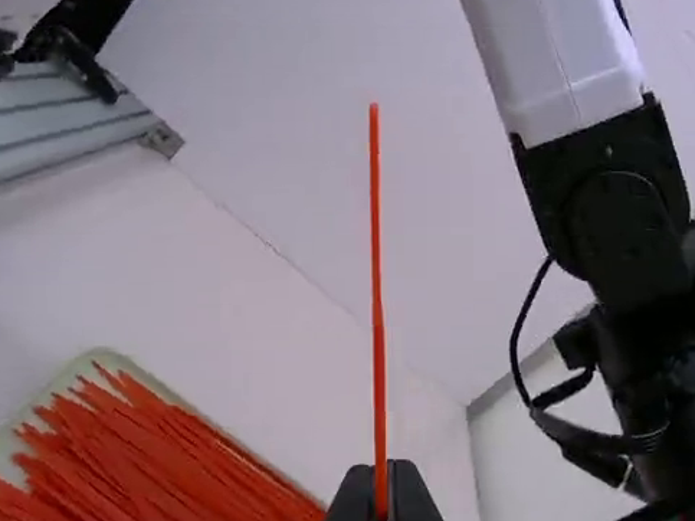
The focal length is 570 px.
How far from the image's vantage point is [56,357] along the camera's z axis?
17.75 inches

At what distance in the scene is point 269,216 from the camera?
859mm

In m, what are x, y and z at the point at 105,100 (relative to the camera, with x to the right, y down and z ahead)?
(-0.307, -0.204, 0.747)

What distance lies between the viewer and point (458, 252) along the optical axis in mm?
851

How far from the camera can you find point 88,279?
1.774 feet

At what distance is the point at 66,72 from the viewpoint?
0.734 m

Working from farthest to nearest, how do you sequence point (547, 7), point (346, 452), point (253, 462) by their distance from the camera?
point (346, 452) → point (253, 462) → point (547, 7)

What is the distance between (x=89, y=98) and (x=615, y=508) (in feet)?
2.597

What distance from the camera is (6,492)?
0.344m

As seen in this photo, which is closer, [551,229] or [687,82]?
[551,229]

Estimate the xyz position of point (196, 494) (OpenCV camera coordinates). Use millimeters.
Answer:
(-116, 180, 433)

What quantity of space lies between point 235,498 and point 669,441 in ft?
1.168

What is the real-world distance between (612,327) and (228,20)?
0.691m

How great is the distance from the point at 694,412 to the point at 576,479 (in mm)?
547

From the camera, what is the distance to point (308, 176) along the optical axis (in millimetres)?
832

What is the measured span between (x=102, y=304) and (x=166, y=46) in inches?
16.65

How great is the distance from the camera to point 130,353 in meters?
0.509

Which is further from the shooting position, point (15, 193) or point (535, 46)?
point (15, 193)

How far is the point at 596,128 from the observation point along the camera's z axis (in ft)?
0.688

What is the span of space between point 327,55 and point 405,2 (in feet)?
0.399

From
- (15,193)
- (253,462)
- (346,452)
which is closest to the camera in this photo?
(253,462)

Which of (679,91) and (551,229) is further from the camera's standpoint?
(679,91)

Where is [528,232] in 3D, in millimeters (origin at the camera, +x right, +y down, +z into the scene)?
(271, -42, 830)
